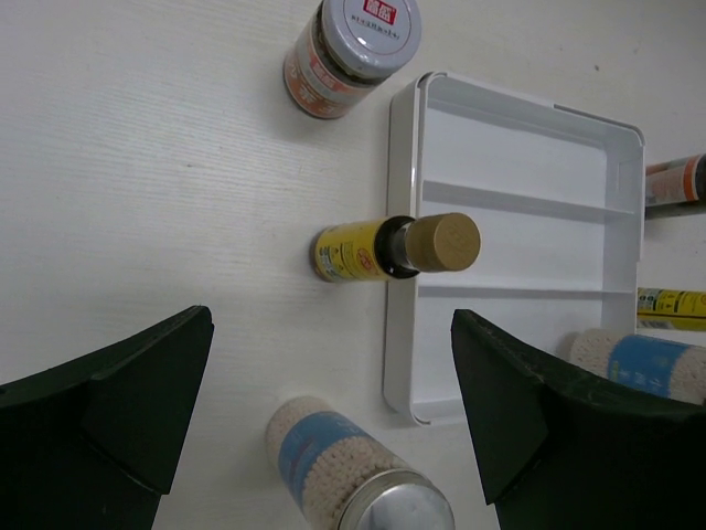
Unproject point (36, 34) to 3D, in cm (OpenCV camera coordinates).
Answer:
(-18.7, -14.3, 26.1)

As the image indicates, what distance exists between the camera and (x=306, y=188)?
1.082 feet

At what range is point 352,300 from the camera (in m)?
0.345

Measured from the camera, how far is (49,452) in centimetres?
7.1

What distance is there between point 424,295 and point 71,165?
10.66 inches

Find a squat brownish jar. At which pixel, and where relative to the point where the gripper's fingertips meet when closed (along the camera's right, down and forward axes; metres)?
[351,50], offset (0.009, -0.140, 0.094)

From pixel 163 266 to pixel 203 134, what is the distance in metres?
0.095

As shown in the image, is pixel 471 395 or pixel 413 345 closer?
pixel 471 395

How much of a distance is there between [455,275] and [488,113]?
0.490 feet

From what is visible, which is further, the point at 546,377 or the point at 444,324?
the point at 444,324

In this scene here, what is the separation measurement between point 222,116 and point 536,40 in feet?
1.072

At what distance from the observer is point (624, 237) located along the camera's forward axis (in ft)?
1.440

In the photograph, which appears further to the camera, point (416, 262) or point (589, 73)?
point (589, 73)

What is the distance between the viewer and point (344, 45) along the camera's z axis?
0.242 meters

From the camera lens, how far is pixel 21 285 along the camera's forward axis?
0.846 feet

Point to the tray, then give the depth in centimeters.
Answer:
[517,166], 40.8 centimeters

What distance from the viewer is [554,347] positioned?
0.428 meters

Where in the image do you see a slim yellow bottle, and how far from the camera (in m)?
(353,251), 0.264 m

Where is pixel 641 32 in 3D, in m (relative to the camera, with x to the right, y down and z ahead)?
(0.342, -0.272, 0.493)

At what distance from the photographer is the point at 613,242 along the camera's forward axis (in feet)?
1.475
